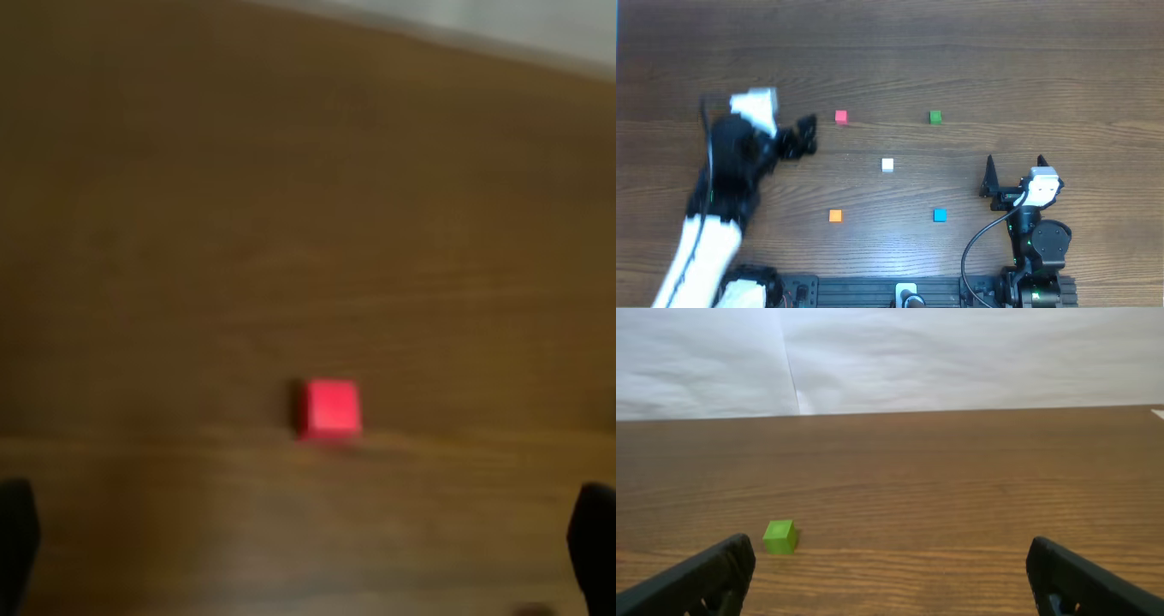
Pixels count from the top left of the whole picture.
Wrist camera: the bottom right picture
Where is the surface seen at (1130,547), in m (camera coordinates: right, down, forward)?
(0.260, 0.089, 0.300)

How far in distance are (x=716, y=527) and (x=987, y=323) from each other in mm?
567

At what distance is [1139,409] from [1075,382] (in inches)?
5.66

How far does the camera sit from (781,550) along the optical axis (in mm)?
314

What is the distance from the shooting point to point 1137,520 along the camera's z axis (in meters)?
0.332

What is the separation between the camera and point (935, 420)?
1.949 feet

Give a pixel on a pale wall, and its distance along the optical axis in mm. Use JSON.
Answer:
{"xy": [958, 360], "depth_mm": 571}

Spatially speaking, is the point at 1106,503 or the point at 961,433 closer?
the point at 1106,503

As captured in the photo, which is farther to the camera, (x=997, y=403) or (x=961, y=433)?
(x=997, y=403)

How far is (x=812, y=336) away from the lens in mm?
556

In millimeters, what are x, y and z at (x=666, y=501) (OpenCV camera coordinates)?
(-326, 54, 407)

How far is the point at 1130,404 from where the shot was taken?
610 mm

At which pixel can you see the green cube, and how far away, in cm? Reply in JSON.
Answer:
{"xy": [780, 536], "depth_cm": 30.7}

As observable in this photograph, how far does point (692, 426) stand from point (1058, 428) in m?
0.777

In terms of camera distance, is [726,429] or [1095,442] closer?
[1095,442]

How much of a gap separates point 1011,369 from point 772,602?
58.3 cm

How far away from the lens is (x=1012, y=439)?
511 mm

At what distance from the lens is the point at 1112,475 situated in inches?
16.01

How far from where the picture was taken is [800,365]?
589mm
